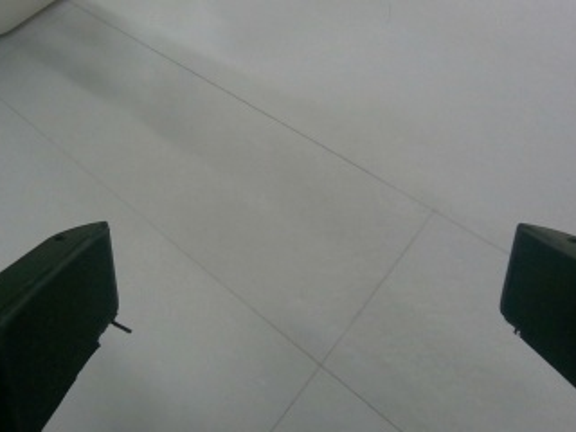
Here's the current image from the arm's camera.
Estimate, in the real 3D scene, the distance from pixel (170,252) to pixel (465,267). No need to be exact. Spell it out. one hundred forty-two millimetres
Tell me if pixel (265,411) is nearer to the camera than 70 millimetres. no
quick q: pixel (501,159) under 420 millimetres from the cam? yes
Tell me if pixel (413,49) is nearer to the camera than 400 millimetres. yes
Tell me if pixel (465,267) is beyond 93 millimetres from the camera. yes
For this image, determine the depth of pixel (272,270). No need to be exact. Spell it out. one hundred eighty-eight millimetres
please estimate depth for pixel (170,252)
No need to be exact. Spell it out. one hundred ninety-six millimetres
